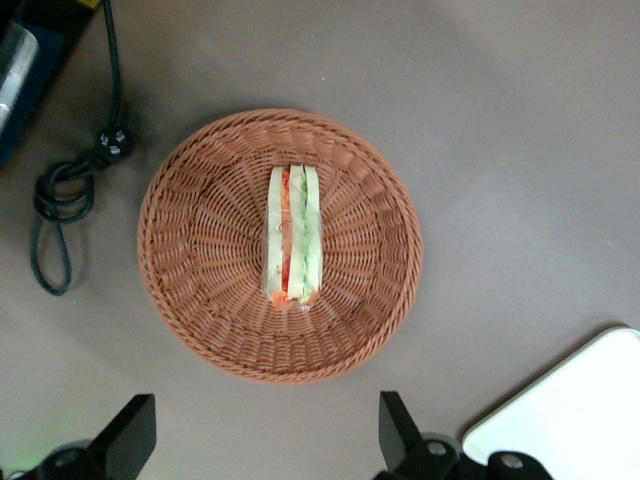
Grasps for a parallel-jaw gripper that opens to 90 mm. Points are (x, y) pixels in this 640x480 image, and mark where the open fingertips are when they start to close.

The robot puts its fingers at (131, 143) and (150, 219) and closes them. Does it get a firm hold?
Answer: No

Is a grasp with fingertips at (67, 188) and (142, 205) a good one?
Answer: No

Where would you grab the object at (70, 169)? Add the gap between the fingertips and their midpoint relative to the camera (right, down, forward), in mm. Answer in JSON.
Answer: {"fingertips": [[47, 159], [123, 175]], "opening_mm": 86, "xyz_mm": [-265, -87, 431]}

